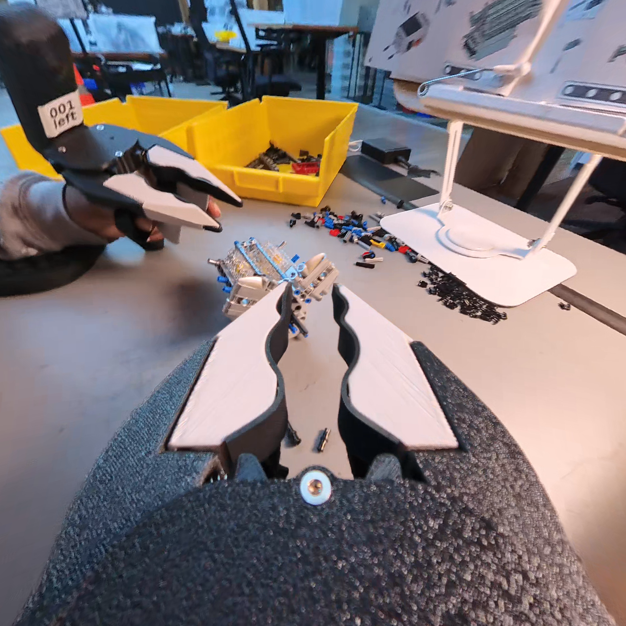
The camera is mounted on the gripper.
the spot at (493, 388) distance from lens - 22.5 centimetres
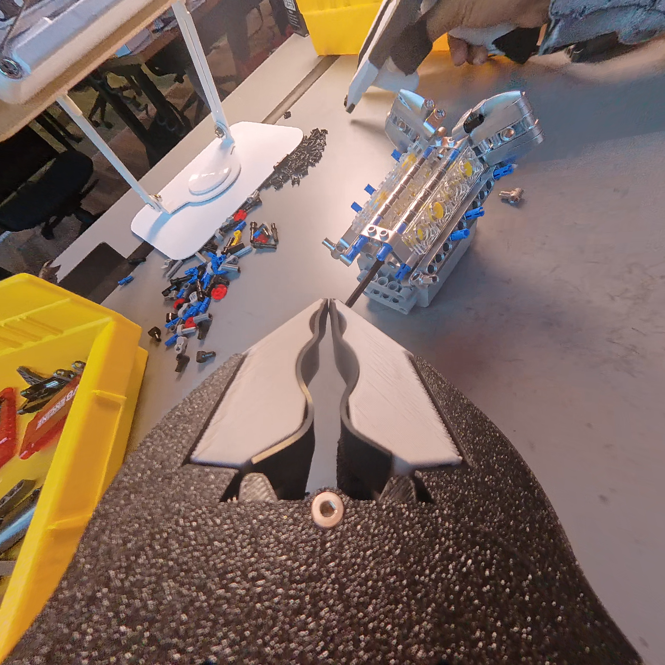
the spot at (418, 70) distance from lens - 33.4 centimetres
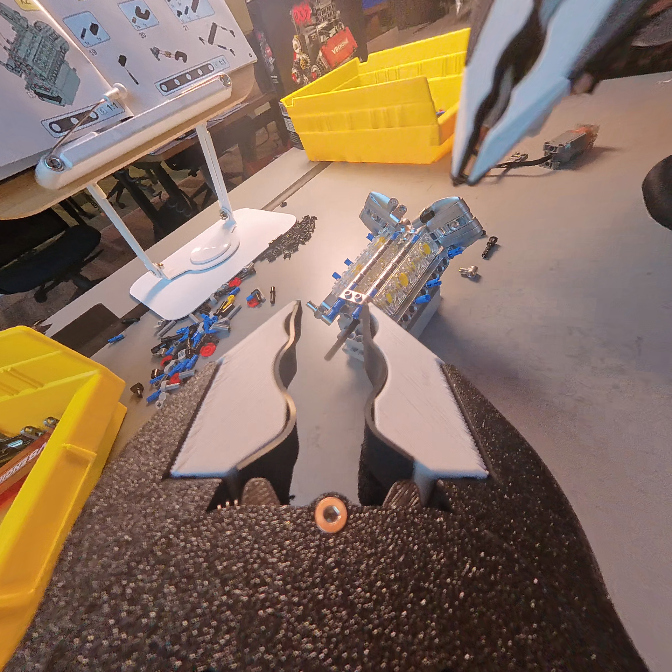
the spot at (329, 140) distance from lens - 48.3 centimetres
